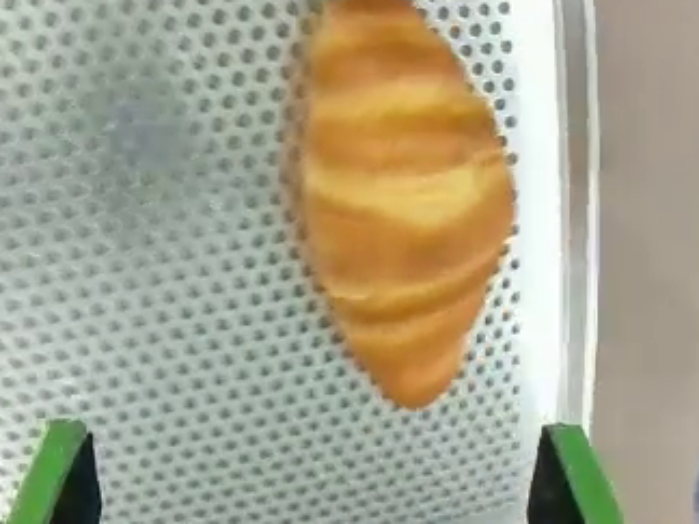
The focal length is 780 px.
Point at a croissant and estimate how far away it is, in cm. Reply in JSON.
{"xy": [406, 192], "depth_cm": 22.3}
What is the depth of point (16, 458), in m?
0.262
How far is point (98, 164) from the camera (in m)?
0.245
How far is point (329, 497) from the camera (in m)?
0.300
